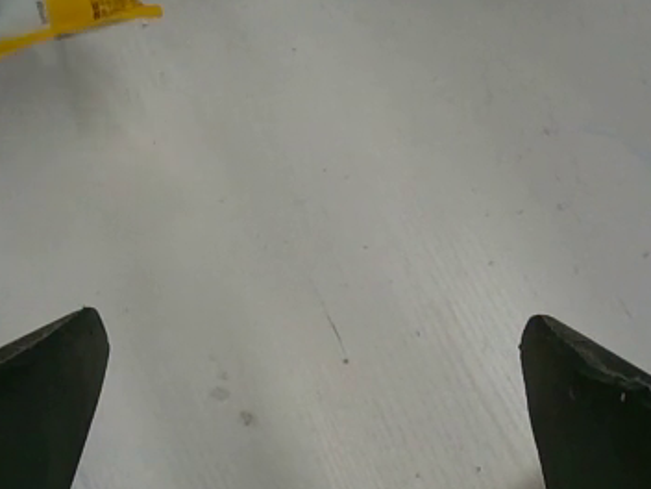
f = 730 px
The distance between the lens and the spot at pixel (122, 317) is 305 millimeters.
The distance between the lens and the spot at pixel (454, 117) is 357 millimeters.
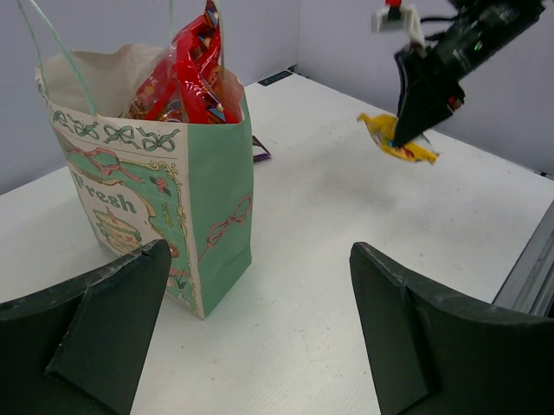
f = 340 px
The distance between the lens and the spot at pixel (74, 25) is 559 millimeters.
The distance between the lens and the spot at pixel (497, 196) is 590 millimeters.
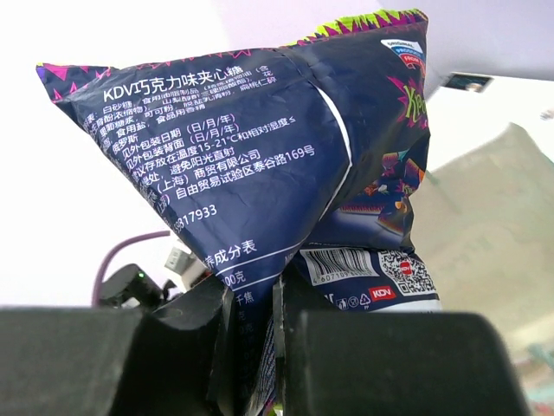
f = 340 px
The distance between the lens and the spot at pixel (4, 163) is 622 millimeters.
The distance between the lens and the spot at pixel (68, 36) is 568 millimeters.
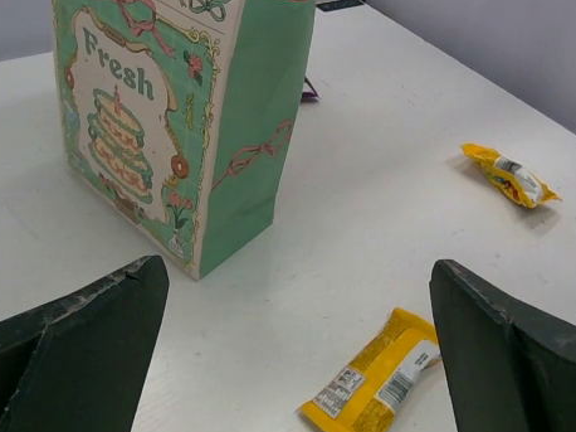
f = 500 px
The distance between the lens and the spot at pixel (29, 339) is 85 millimeters.
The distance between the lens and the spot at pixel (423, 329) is 443 millimeters.
